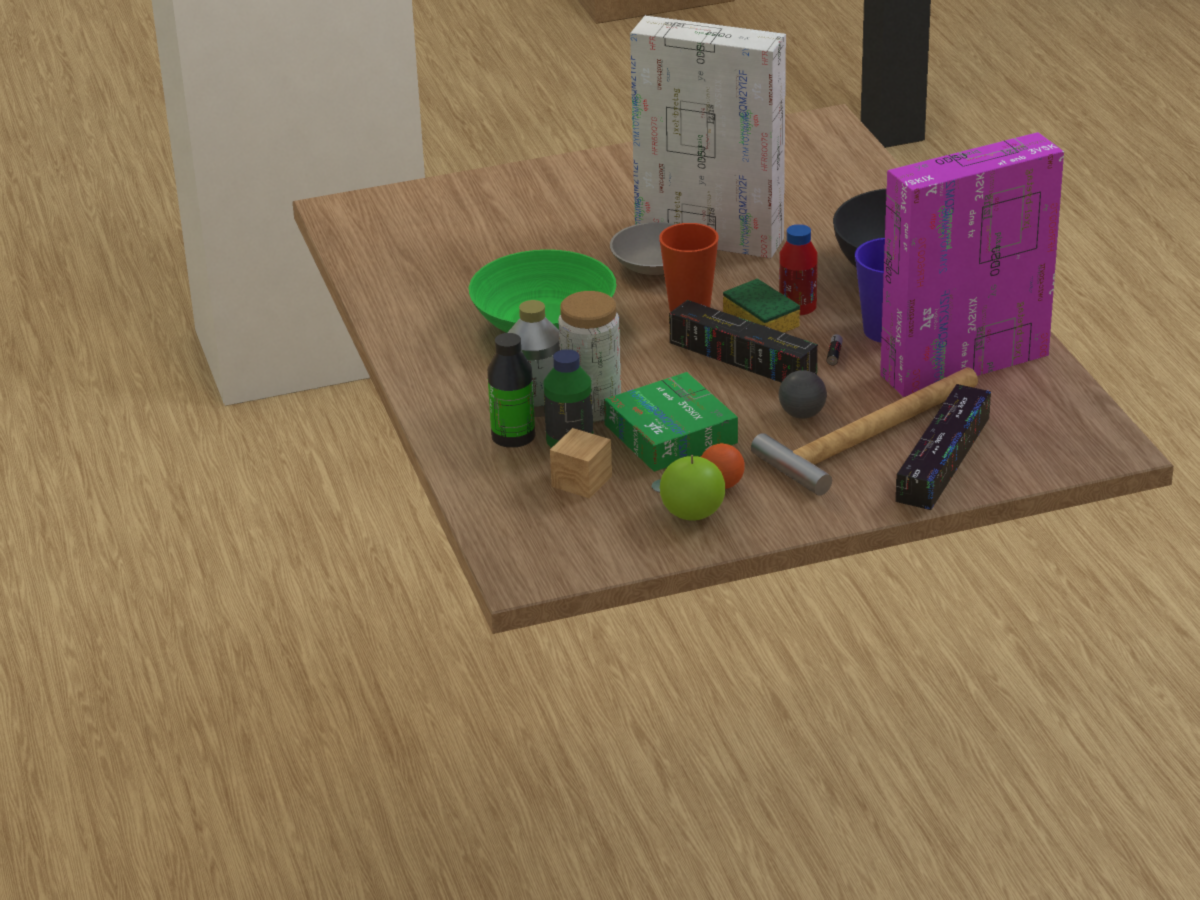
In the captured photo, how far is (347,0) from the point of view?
4.47 meters

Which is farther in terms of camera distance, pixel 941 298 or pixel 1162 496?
pixel 1162 496

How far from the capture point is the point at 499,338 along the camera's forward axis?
3.06 metres

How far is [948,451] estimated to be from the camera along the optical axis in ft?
9.87

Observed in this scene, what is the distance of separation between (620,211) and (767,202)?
0.810 feet

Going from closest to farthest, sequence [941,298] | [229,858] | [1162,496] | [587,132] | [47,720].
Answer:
[941,298] → [229,858] → [47,720] → [1162,496] → [587,132]

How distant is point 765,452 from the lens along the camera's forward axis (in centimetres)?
305.4

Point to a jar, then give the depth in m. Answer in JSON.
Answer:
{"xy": [593, 342], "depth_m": 3.082}

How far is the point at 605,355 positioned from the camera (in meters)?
3.10

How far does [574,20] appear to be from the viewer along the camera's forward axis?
6.14 m

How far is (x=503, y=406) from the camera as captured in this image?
3.08 m

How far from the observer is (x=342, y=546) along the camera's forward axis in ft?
14.58

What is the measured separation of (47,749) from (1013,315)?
1689mm

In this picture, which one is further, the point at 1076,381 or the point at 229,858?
the point at 229,858

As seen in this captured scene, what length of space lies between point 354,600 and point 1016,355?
146.4cm

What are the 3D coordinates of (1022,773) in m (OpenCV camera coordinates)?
(0.620, 0.475, 3.921)

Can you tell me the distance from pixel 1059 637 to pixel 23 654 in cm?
163.3

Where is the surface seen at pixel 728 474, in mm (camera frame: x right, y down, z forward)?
(144, 27, 2998)
